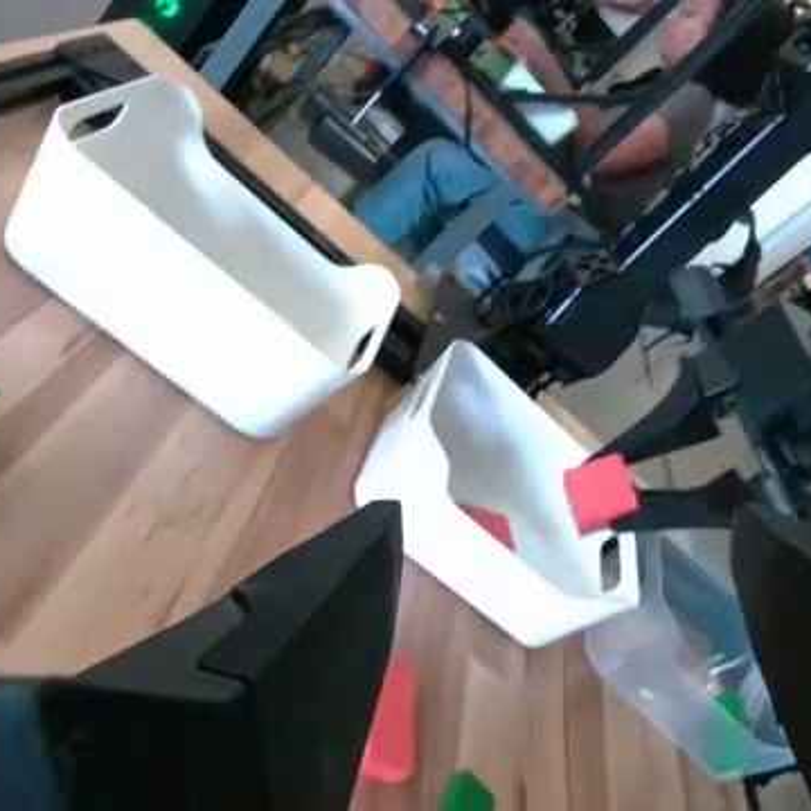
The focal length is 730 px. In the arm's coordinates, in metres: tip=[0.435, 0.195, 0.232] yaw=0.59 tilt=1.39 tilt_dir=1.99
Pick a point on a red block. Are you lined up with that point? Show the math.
Red block: pixel (386, 764)
Where the gripper would land if lowered straight down: below the picture
Gap right in the picture ≈ 0.128 m
Gap up in the picture ≈ 0.117 m
Picture right, in the arm's axes = (cos(yaw), sin(yaw)) = (cos(0.59), sin(0.59)) = (0.831, 0.556)
Picture up, in the arm's axes = (-sin(yaw), cos(yaw)) = (-0.556, 0.831)
Move = gap right × picture right + gap up × picture up = 0.128 × (0.831, 0.556) + 0.117 × (-0.556, 0.831) = (0.041, 0.168) m
Goal = tip + move = (0.435, 0.195) + (0.041, 0.168) = (0.476, 0.363) m
Distance to move = √(0.041² + 0.168²) = 0.173 m
Lined up (within 0.02 m)? 0.173 ≥ 0.02, so no
